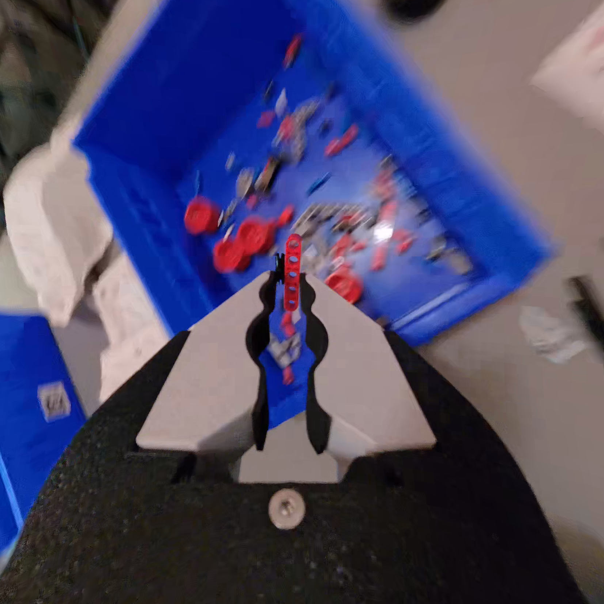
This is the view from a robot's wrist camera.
* **farther item, the blue bin located at <485, 198> vs point <56, 267>:** Point <56, 267>
* **point <312, 279> depth value:** 127 mm
* **distance from the red beam located at <292, 273> to point <561, 210>:** 205 mm
* **sensor-to-red beam located at <292, 273> distance:** 149 mm
* **estimated depth of point <73, 407>:** 396 mm
* **viewer distance to point <561, 210>:** 217 mm
* **point <340, 42> distance from lens:** 189 mm
